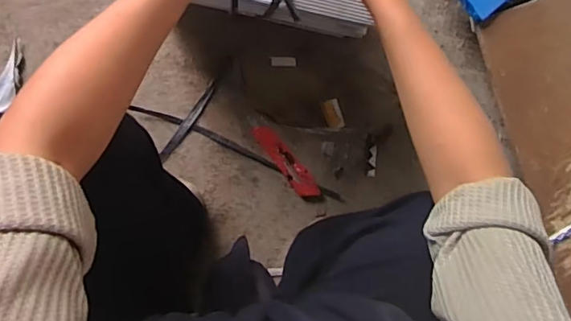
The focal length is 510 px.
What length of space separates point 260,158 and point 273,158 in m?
0.02

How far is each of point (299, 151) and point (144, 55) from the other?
411 millimetres

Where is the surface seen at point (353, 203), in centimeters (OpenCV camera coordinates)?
(10.3, 6.4, 77.0)

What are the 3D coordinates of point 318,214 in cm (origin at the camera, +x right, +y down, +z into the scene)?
(5.0, 8.1, 76.6)

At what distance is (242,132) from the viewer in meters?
0.74

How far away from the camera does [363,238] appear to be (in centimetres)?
50.7

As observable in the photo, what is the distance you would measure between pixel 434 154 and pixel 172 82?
1.409 ft

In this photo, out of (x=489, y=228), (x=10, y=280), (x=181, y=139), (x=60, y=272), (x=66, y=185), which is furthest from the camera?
(x=181, y=139)

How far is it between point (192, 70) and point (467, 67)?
0.42m

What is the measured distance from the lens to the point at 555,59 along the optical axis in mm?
754

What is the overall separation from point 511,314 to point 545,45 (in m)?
0.58

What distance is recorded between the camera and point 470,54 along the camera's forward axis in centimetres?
78.8

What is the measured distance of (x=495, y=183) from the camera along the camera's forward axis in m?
0.36

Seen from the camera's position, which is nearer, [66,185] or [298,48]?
[66,185]

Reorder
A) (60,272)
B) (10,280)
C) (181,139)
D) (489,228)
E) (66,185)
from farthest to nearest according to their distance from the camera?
(181,139) > (489,228) > (66,185) > (60,272) > (10,280)

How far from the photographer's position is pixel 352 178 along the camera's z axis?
77.7cm

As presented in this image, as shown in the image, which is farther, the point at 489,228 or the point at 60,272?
the point at 489,228

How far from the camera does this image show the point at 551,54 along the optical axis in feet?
2.46

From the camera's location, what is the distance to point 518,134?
0.75 metres

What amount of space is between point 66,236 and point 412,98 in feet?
0.93

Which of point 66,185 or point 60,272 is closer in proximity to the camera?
point 60,272

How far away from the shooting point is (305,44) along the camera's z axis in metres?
0.74

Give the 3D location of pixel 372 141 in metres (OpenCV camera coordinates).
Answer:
(0.133, -0.029, 0.776)
